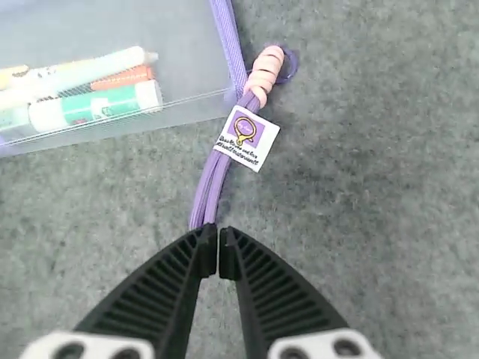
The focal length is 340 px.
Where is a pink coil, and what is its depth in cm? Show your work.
Position in the image: (266, 68)
Opposite edges: (252, 69), (276, 79)
Apparent span = √((276 − 252)² + (79 − 69)²) = 26 px
Real span ≈ 1.7 cm
Depth = focal length × real span / apparent span = 340 × 1.7 / 26 = 22.2 cm
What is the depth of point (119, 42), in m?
0.253
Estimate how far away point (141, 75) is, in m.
0.243
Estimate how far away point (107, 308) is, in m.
0.086
